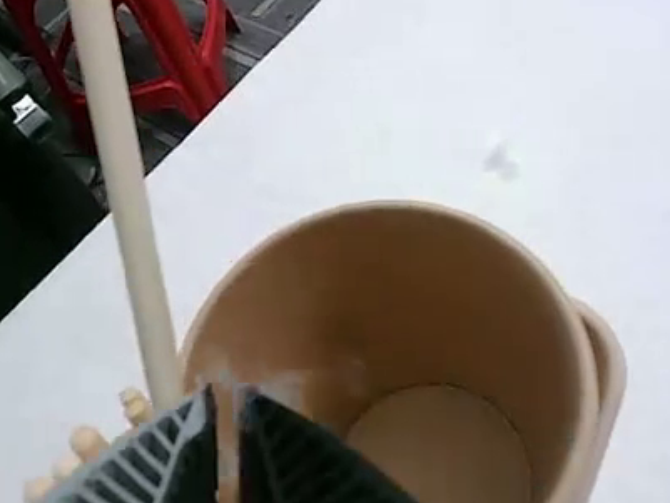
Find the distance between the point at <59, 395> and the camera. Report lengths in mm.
Around 331 mm.
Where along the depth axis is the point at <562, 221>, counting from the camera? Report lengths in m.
0.333 m from the camera.
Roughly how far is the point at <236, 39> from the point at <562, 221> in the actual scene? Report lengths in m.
Estimated: 0.886 m.
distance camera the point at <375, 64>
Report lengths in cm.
Roughly 38.5 cm.
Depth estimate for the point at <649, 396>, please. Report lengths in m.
I'd estimate 0.297 m.
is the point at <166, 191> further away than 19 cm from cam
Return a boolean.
true
